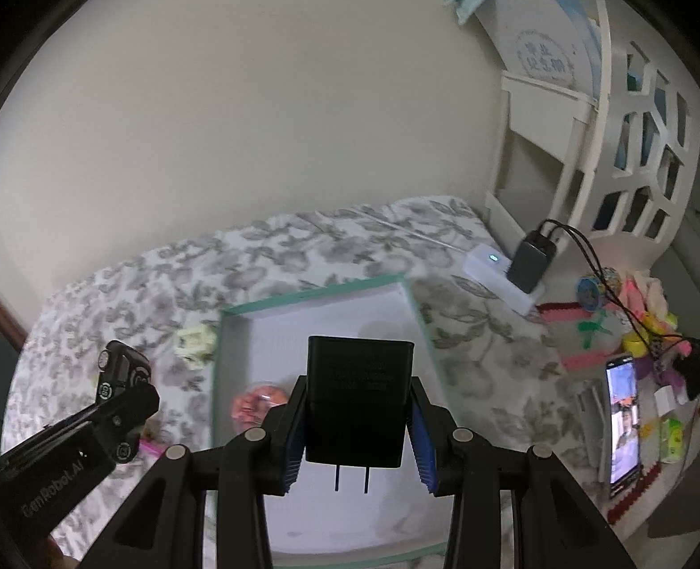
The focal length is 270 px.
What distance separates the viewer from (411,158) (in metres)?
0.473

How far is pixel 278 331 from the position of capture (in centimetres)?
32.4

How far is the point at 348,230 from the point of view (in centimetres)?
45.4

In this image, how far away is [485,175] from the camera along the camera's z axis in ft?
1.645

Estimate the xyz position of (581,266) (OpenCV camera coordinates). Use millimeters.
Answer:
(342, -38, 299)

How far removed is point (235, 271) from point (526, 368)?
0.433 metres

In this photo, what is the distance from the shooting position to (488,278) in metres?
0.340

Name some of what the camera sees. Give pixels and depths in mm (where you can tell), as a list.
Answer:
- pink round toy [257, 402]: 237 mm
- car [119, 375]
- black plug-in charger [357, 398]: 97 mm
- white shelf [551, 130]: 282 mm

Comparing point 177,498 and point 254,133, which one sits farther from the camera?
point 254,133

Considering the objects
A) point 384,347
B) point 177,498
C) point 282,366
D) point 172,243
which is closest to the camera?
point 177,498

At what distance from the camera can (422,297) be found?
1.129 ft

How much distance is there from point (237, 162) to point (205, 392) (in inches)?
15.40

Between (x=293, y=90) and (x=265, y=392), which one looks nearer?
(x=265, y=392)

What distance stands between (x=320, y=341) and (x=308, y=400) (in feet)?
0.078

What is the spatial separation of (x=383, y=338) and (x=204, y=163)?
0.445m

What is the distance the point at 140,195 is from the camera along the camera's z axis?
43.6 centimetres

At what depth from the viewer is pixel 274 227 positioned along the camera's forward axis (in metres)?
0.485

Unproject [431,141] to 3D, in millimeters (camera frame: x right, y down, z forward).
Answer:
(150, -273, 451)
